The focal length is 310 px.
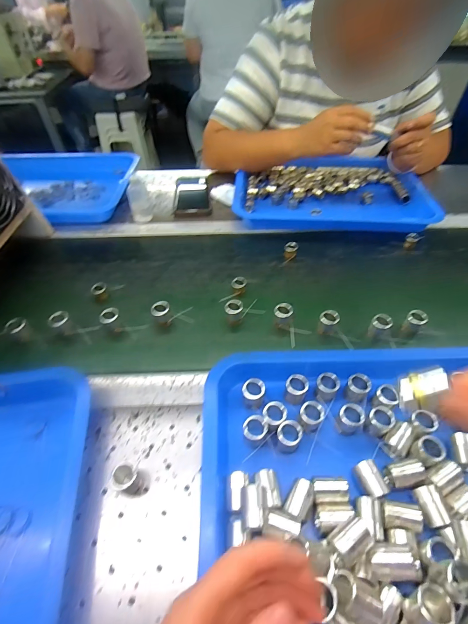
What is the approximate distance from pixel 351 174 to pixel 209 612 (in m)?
0.76

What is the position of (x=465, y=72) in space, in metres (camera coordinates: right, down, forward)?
(1.437, -1.486, 1.937)

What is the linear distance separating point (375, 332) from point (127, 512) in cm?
35.1

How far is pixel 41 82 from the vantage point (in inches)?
60.85

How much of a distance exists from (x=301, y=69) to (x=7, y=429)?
794 mm

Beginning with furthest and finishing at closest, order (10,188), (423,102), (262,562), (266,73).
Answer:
(423,102)
(266,73)
(10,188)
(262,562)

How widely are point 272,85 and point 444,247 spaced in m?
0.47

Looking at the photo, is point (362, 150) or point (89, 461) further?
point (362, 150)

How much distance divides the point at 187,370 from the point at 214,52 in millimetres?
1888

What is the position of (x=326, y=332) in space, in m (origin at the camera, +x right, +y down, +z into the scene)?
(0.126, 0.028, 0.422)

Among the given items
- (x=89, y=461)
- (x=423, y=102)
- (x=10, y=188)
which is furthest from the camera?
(x=423, y=102)

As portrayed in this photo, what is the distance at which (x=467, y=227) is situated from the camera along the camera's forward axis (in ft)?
1.90

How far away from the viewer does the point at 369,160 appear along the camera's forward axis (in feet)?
2.48

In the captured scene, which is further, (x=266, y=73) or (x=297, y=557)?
(x=266, y=73)

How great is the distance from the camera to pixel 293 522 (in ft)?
0.86

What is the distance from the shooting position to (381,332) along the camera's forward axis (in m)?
0.41

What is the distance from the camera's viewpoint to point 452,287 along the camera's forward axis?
1.676ft

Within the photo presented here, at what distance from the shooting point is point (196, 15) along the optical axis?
1.52 meters

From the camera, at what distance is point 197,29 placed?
61.80 inches

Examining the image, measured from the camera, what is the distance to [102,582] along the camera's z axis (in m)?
0.26

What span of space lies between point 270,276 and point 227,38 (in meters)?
1.72

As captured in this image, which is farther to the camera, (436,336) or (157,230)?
(157,230)

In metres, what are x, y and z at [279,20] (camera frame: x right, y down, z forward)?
(0.090, -0.571, 0.612)
